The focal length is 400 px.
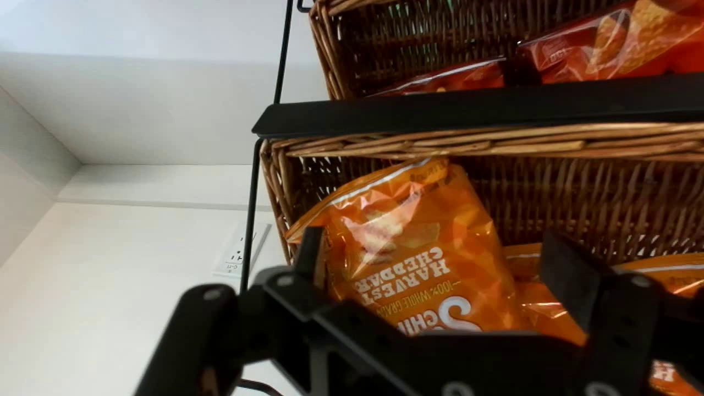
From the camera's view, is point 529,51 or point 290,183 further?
point 529,51

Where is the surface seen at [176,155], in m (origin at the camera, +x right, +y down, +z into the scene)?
(-0.381, -0.095, 0.864)

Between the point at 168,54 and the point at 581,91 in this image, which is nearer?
the point at 581,91

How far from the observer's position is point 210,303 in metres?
0.102

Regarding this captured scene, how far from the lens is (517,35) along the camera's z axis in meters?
0.357

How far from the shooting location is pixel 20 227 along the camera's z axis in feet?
2.675

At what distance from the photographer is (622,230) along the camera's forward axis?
254 mm

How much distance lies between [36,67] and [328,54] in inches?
28.10

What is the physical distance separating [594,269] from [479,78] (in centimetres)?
26.6

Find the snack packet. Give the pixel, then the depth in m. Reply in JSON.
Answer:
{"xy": [412, 237], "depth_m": 0.248}

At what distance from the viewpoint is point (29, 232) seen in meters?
0.833

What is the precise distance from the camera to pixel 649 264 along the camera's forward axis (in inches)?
10.33

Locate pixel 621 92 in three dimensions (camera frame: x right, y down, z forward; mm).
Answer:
(129, -52, 196)

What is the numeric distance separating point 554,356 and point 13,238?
1.016 metres

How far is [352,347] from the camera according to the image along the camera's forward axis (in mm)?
83

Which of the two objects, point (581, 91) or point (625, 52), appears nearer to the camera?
point (581, 91)

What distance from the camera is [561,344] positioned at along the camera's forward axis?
3.67 inches

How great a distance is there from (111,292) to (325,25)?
0.610 metres
